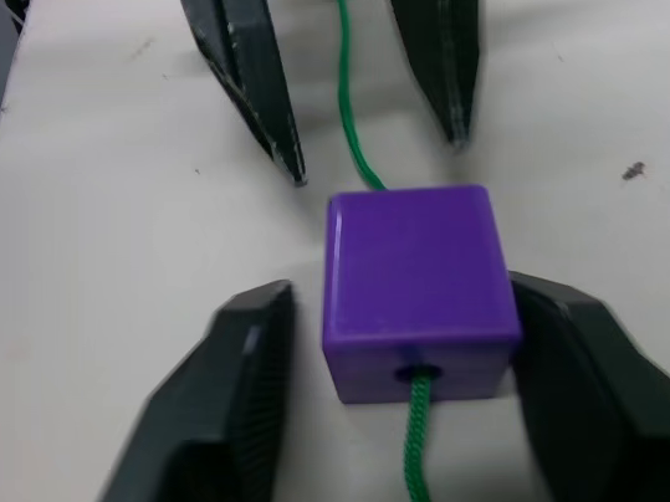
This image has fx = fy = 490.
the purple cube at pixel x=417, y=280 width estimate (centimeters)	3
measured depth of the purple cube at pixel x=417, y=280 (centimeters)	8
